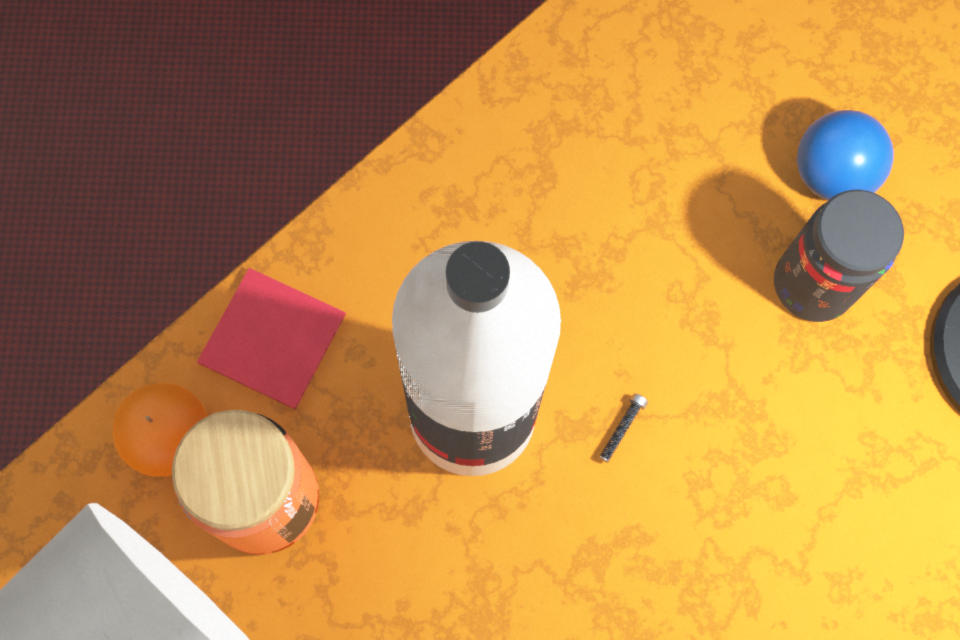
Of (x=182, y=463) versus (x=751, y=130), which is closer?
(x=182, y=463)

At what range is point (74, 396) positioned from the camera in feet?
5.972

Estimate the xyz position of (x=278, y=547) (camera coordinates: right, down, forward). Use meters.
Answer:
(-0.133, 0.150, 0.824)

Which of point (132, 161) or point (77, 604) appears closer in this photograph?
point (77, 604)

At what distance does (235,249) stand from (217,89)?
0.270 m

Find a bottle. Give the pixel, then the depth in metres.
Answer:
(474, 353), 0.613 metres

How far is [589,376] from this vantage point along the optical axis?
884 millimetres

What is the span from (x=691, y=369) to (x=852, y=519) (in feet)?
0.491

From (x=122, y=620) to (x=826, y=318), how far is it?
65.3 centimetres

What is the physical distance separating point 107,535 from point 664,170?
65.5cm

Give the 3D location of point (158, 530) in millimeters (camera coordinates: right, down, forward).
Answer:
(-219, 143, 849)

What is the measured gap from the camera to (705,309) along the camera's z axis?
35.39 inches

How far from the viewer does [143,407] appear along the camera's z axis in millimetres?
815

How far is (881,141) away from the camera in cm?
87.0

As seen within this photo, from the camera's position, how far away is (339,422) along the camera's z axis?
872 millimetres

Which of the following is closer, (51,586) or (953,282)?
(51,586)

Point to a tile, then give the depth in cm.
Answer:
(271, 338), 88.3 cm

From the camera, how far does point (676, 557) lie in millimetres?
849

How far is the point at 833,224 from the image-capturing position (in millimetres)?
796
